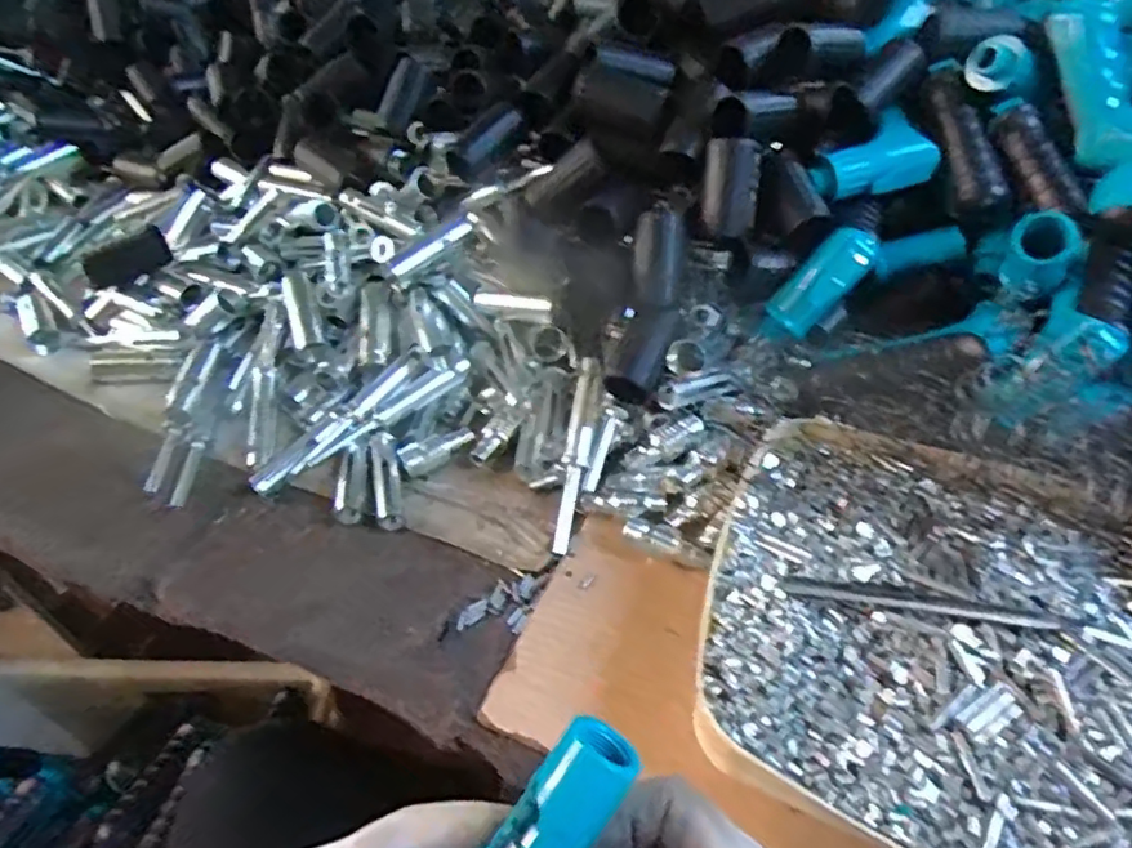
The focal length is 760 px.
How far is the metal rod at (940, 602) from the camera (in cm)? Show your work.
Edge pixels: (781, 583), (1063, 622)
Actual size ≈ 13.8 cm
Size in the image = √((1063 − 781)² + (622 − 583)²) = 285 px
Depth = focal length × actual size / size in the image = 760 × 13.8 / 285 = 36.8 cm
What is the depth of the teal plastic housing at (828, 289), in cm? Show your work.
Edge pixels: (869, 232), (776, 331)
Actual size ≈ 8.8 cm
Size in the image = √((869 − 776)² + (331 − 232)²) = 136 px
Depth = focal length × actual size / size in the image = 760 × 8.8 / 136 = 49.2 cm
